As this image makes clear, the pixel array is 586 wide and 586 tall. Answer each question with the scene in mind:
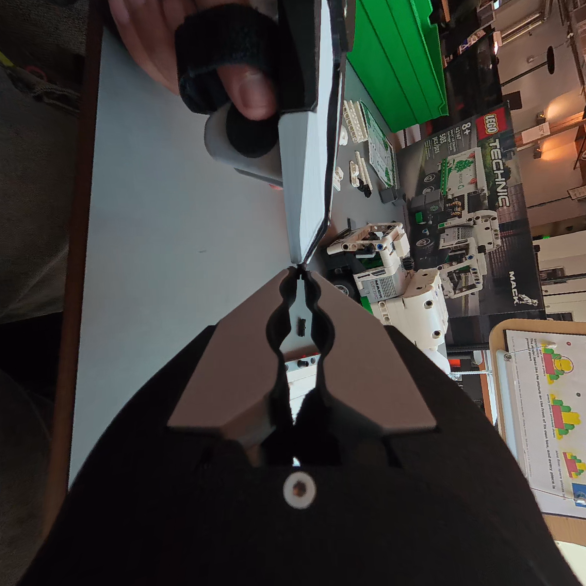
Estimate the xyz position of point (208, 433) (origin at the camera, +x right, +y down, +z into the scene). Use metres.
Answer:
(-0.019, 0.033, 0.063)

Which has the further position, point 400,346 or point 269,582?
point 400,346

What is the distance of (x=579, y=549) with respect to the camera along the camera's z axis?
11.567 ft

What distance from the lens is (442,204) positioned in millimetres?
514

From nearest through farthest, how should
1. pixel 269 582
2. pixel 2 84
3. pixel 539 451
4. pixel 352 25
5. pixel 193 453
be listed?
pixel 269 582, pixel 193 453, pixel 352 25, pixel 2 84, pixel 539 451

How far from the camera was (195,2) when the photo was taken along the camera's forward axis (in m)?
0.125

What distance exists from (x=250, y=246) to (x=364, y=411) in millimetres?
173

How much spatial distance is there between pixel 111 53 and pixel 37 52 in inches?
34.53

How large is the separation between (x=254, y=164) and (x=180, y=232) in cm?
7.1

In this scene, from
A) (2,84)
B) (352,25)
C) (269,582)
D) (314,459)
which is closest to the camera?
(269,582)

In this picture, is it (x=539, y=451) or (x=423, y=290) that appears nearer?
(x=423, y=290)

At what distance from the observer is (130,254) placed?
150 mm

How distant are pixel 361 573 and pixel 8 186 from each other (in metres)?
0.330

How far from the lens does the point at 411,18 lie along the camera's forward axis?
367 mm

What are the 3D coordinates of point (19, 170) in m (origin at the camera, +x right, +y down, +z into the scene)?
(-0.224, -0.099, 0.239)

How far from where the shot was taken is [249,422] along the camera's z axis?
6.6 cm

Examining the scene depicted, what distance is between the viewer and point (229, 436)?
6.3 centimetres

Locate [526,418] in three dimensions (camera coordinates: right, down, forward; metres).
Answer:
(0.391, 0.211, 0.433)

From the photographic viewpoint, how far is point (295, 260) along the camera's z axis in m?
0.140

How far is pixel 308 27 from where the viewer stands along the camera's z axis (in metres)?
0.095

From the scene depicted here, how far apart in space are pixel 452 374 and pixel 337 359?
66.7cm

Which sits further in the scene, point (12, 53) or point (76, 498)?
point (12, 53)

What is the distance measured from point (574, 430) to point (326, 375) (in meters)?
0.601
